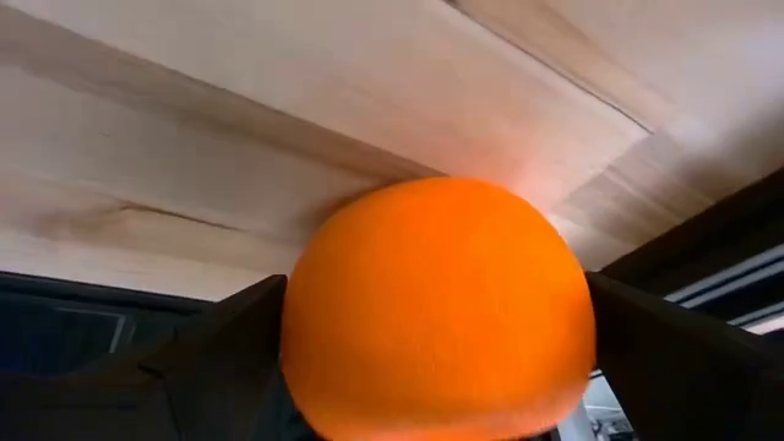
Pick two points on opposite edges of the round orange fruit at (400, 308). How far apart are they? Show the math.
Real size: about 7.1 cm
Edges: (284, 308), (593, 308)
Size in the image = 593 - 284 = 309 px
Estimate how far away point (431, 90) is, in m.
0.081
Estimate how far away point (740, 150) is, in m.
0.106
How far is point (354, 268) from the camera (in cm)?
8.4
